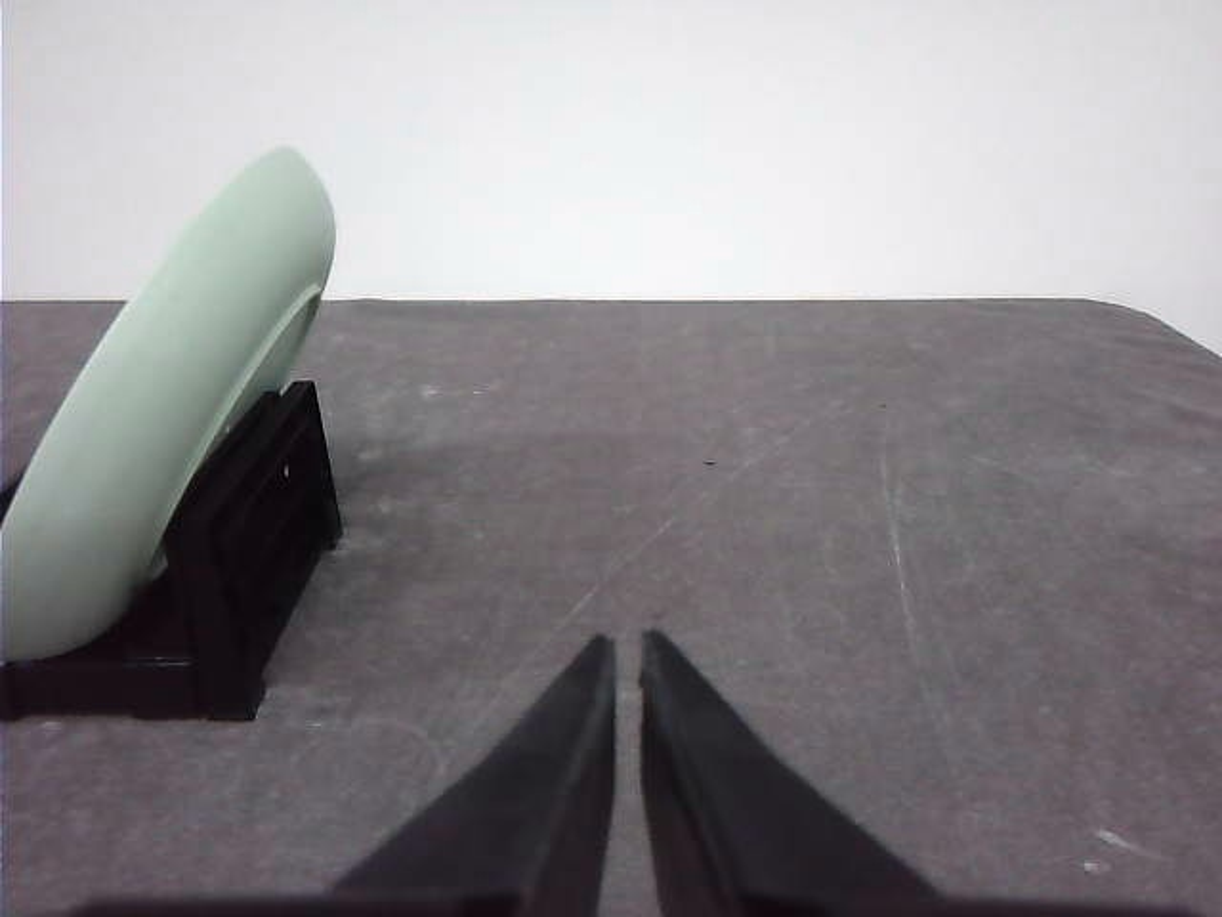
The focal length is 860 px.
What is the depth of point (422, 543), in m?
0.395
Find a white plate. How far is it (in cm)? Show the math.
Position in the image: (210, 335)
Endpoints: (89, 363), (209, 448)
Size in the image = sqrt((209 - 89)^2 + (448 - 363)^2) = 147 px
Physical size ≈ 4.0 cm
Depth = focal length * physical size / size in the image = 860 * 4.0 / 147 = 23.4 cm
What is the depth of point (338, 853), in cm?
25.3
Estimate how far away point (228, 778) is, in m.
0.276
